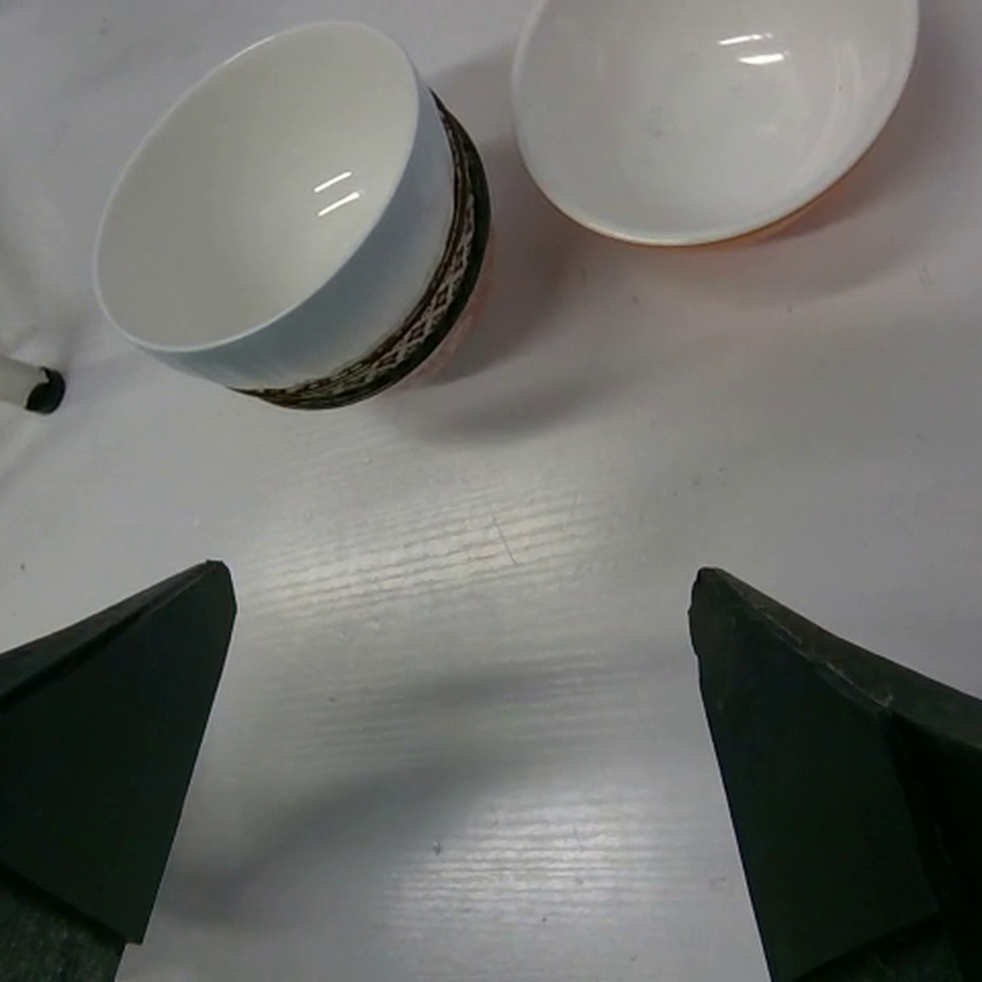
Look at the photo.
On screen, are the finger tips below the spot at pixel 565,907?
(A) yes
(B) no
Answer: (B) no
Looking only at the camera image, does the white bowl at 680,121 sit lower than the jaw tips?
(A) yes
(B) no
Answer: (B) no
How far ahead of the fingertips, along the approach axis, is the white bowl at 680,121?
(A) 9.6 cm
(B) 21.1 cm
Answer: (B) 21.1 cm
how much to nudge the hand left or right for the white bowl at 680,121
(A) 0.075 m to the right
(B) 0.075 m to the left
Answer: (A) 0.075 m to the right
